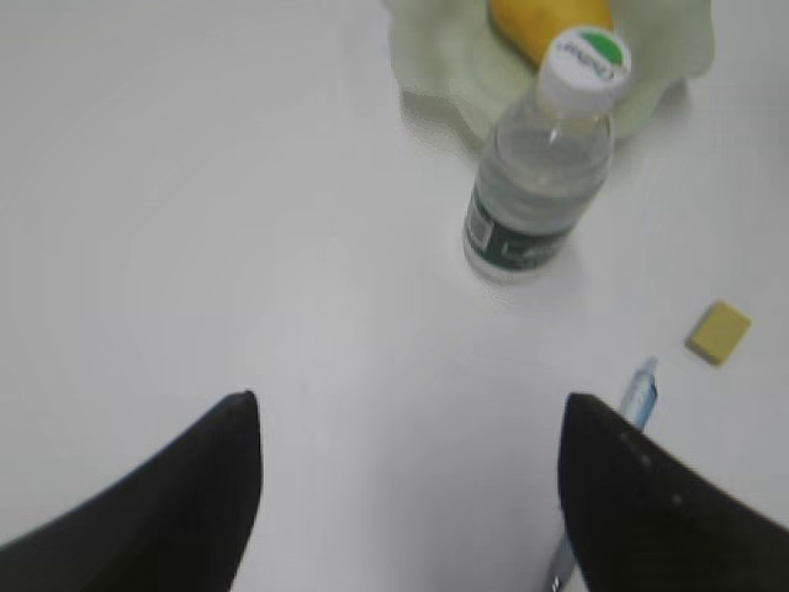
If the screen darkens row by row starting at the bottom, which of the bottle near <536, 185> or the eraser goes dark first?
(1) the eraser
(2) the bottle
(1)
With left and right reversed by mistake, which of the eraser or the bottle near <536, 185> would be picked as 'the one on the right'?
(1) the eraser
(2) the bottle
(2)
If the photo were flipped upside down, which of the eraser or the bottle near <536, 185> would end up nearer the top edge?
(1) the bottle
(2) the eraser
(2)
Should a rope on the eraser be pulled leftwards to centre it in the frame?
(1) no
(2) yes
(2)
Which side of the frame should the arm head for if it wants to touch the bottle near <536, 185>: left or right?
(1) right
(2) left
(1)
